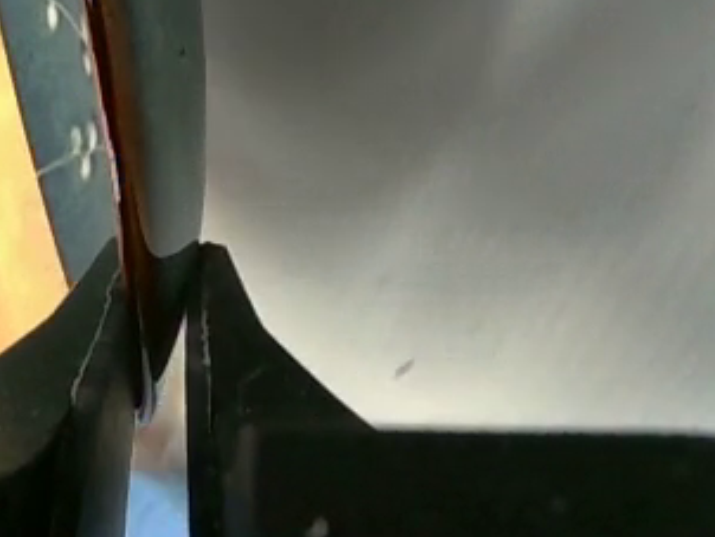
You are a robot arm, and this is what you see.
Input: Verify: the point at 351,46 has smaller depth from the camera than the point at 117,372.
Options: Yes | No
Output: No
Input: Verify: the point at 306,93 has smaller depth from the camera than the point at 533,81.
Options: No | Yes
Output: No
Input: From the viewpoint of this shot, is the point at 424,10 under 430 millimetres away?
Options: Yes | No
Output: Yes
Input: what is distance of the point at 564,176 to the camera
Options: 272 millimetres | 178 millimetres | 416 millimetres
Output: 178 millimetres
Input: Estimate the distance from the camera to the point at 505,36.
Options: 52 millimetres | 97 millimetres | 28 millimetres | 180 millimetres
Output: 180 millimetres
